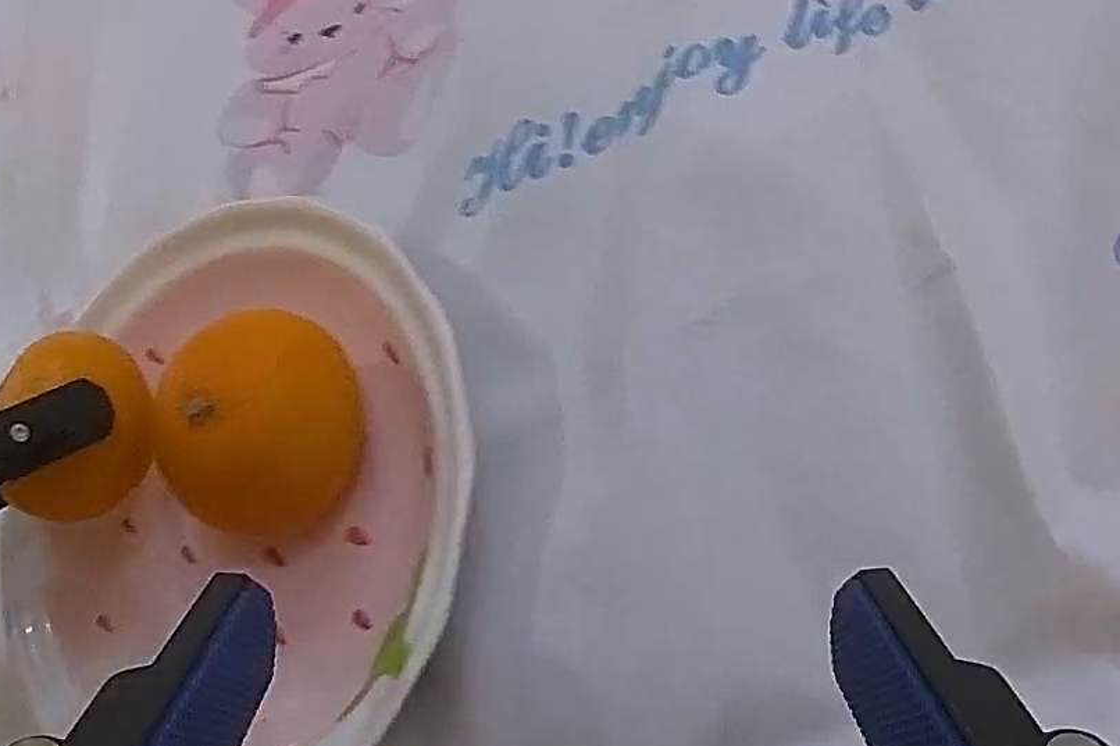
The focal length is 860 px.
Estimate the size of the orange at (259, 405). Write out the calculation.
Real size ≈ 6.3 cm
Opposite edges: (259, 309), (259, 539)
Apparent size = 539 − 309 = 230 px
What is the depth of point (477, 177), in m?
0.247
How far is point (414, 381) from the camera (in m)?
0.234
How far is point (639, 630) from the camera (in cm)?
18.5
